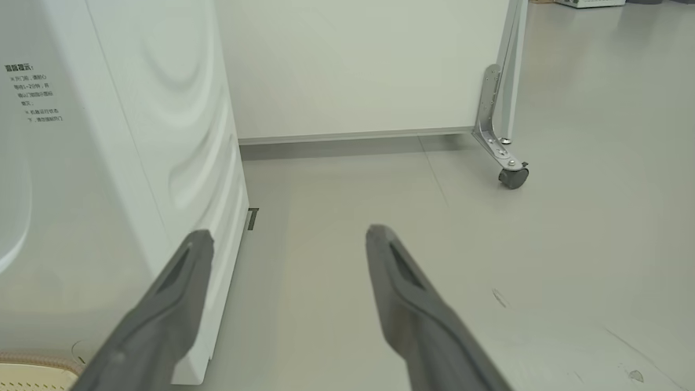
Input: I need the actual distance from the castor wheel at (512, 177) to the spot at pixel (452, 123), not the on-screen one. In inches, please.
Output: approx. 8.1 inches
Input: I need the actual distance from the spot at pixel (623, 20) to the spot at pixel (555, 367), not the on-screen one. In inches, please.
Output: approx. 91.6 inches
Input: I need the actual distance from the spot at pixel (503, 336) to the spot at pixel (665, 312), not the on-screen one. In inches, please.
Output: approx. 10.5 inches
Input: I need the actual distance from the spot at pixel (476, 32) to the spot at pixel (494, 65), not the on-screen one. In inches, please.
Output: approx. 3.8 inches
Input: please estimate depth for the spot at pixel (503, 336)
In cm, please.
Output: approx. 63.3 centimetres
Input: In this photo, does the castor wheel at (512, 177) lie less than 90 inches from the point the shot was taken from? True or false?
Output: true
